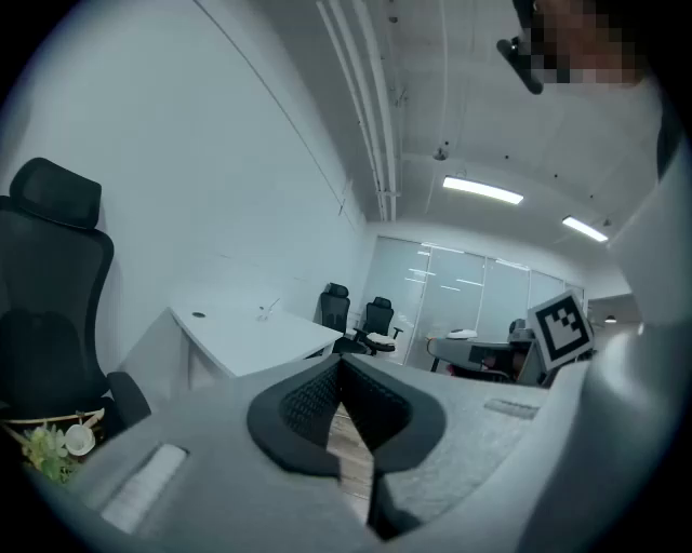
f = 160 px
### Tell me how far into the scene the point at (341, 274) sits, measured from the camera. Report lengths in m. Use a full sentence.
The point at (341, 274) has a depth from the camera of 2.637 m.

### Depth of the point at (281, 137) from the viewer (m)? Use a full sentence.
The distance between the lens and the point at (281, 137) is 0.931 m.

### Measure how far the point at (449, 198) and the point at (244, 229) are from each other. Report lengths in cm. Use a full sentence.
The distance of the point at (449, 198) from the point at (244, 229) is about 382.8 cm.

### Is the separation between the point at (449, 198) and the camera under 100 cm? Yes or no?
No.

